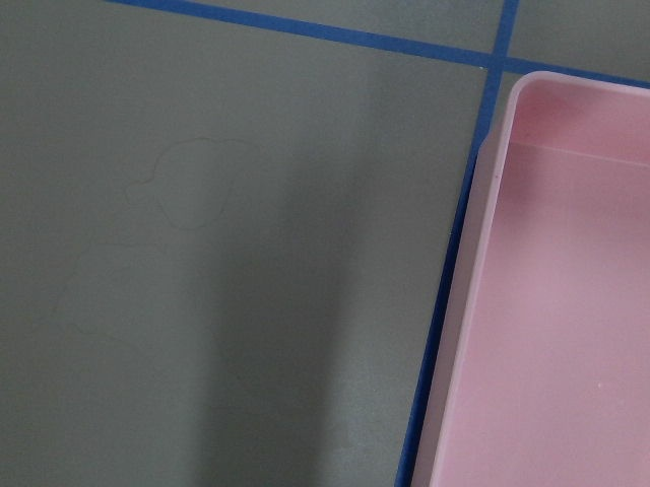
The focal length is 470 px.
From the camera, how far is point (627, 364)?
~32.0 cm.

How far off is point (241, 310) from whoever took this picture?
~34.9 cm.

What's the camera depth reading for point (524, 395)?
~32.7 cm.

